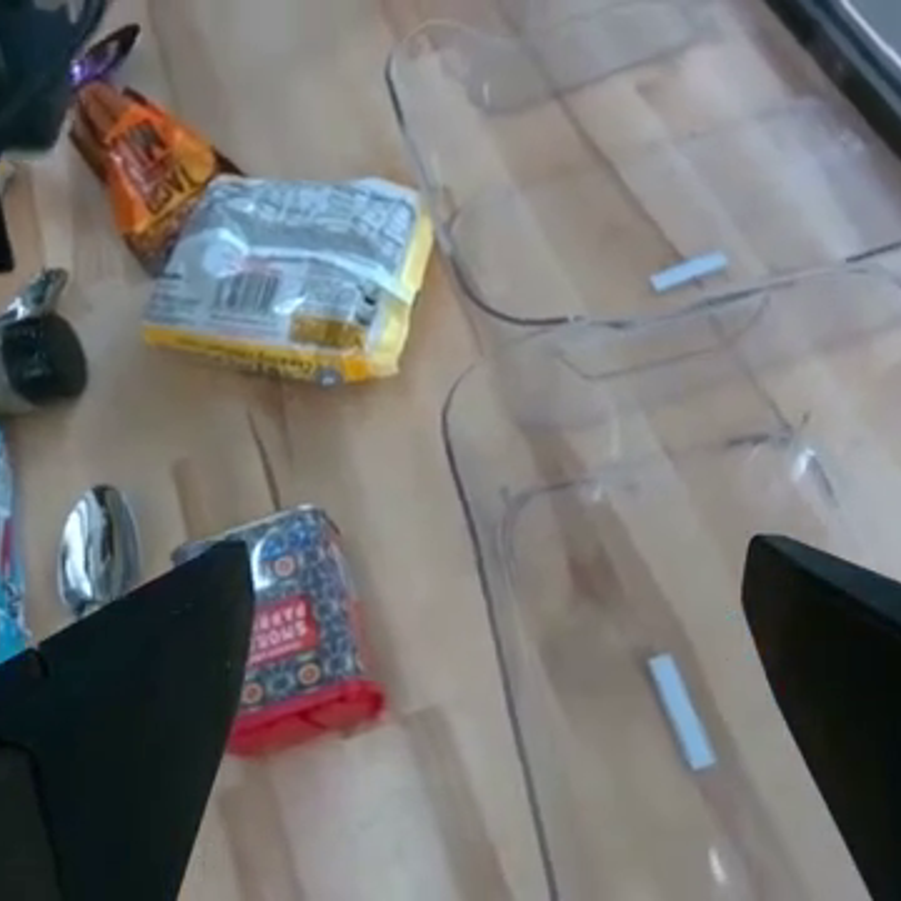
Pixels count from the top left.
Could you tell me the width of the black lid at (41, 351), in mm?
38 mm
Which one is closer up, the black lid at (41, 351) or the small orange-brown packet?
the black lid
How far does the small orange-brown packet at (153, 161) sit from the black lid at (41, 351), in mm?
141 mm
